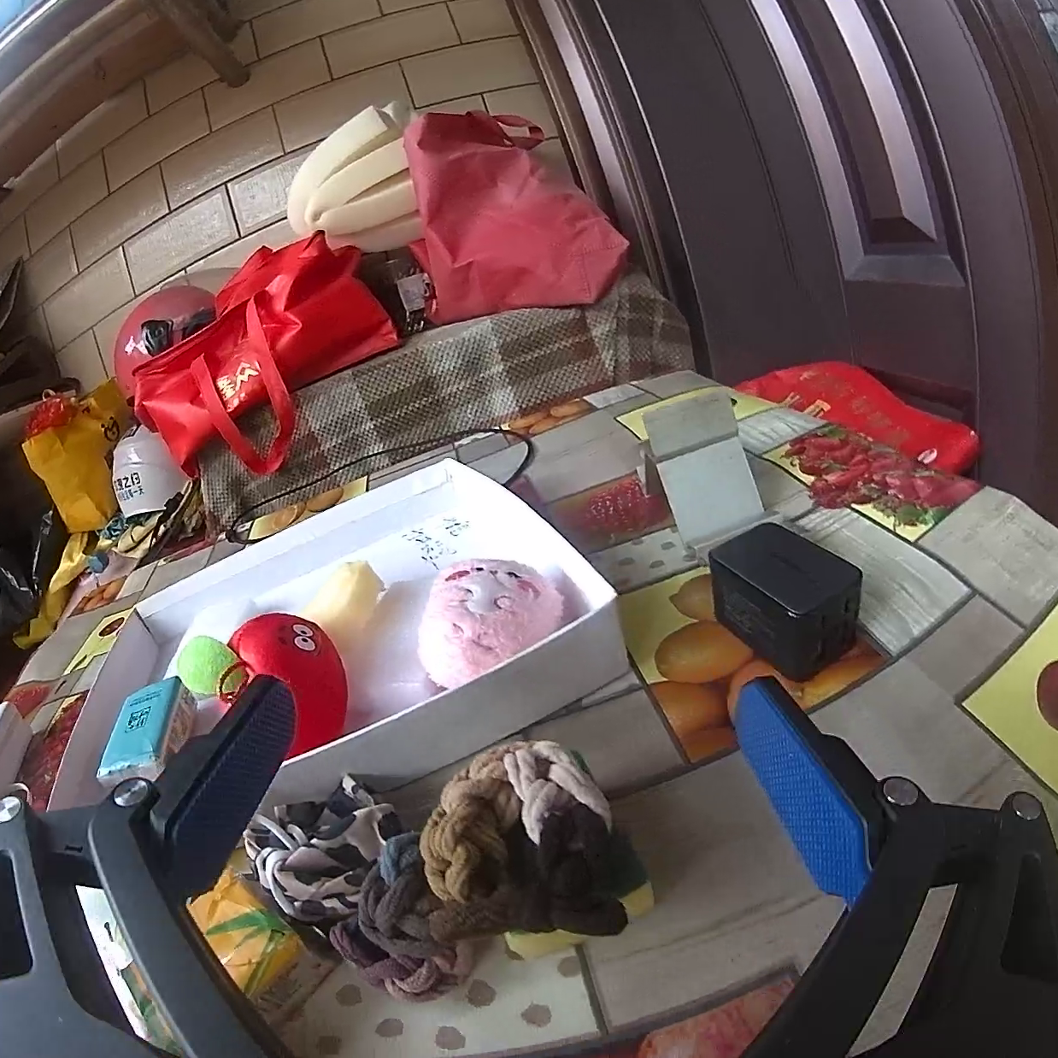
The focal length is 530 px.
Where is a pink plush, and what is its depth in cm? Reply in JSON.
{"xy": [490, 621], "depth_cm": 21.2}
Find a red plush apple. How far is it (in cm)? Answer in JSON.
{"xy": [303, 661], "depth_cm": 20.6}
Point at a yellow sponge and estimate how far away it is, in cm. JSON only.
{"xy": [559, 942], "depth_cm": 11.8}
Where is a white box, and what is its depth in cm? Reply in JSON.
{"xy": [486, 681], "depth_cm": 18.9}
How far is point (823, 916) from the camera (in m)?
0.100
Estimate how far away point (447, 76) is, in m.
0.763
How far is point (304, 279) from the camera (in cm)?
61.0
